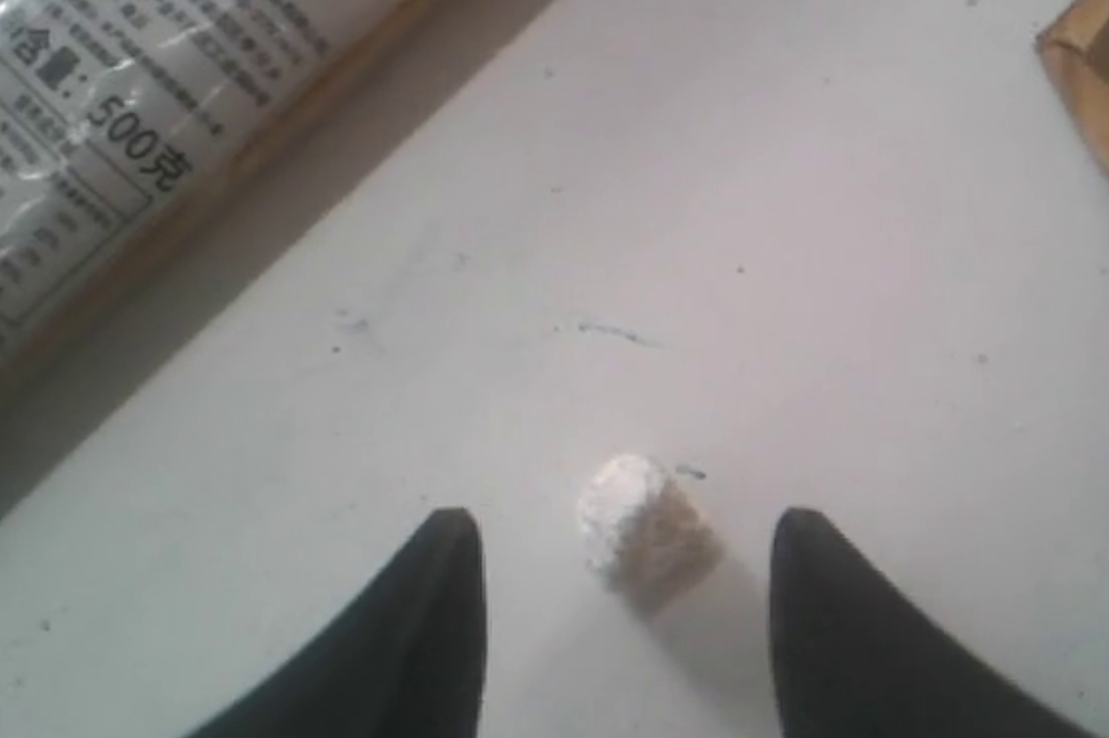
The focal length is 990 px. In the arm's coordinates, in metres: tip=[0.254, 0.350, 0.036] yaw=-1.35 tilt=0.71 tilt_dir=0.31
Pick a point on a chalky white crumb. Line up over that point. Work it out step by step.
Chalky white crumb: at (648, 525)
Going straight down, the gripper lands at: (637, 629)
Offset right in the picture ≈ 0.001 m
Offset up in the picture ≈ 0.014 m
Picture right, in the arm's axes = (cos(yaw), sin(yaw)) = (cos(-1.35), sin(-1.35)) = (0.219, -0.976)
Picture up, in the arm's axes = (-sin(yaw), cos(yaw)) = (0.976, 0.219)
Move = offset right · picture right + offset up · picture up = 0.001 · (0.219, -0.976) + 0.014 · (0.976, 0.219) = (0.014, 0.002) m
Target = tip + move = (0.254, 0.350) + (0.014, 0.002) = (0.268, 0.352) m
Distance to move = √(0.014² + 0.002²) = 0.014 m
Lined up to begin with (within 0.02 m)? 0.014 < 0.02, so yes
